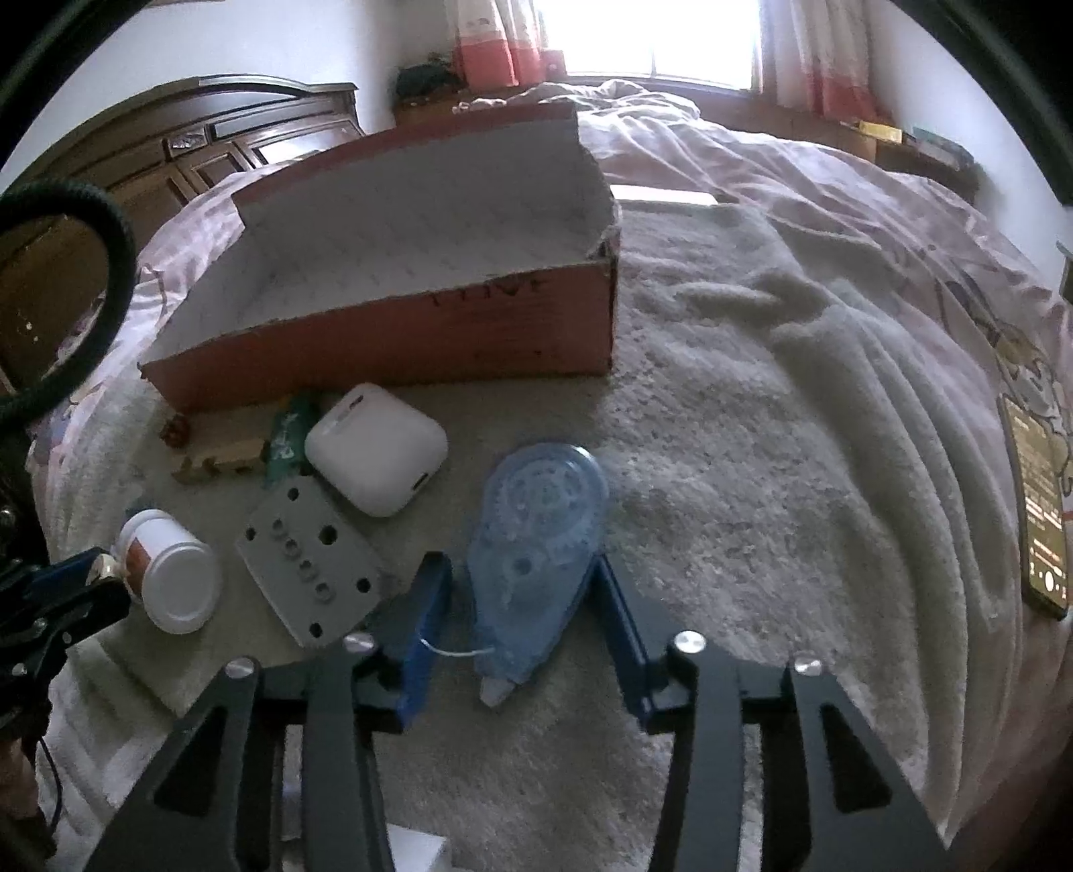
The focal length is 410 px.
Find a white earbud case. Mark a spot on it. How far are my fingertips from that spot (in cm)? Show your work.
Where the fingertips would meet: at (522, 571), depth ≈ 12.9 cm
White earbud case: at (376, 449), depth ≈ 13.9 cm
Forward = object depth - fingertip depth = 13.9 - 12.9 = 1.0 cm
Right of the fingertips ≈ -5.1 cm
Down from the fingertips ≈ -4.0 cm
Total distance = sqrt(forward^2 + right^2 + down^2) = sqrt(1.0^2 + (-5.1)^2 + (-4.0)^2) = 6.6 cm
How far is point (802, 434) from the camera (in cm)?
13.5
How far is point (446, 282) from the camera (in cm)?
22.1
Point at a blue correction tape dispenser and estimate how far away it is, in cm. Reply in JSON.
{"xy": [534, 544], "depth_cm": 11.3}
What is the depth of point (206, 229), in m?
0.45
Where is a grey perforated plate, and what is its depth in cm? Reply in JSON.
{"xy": [309, 571], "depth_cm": 12.3}
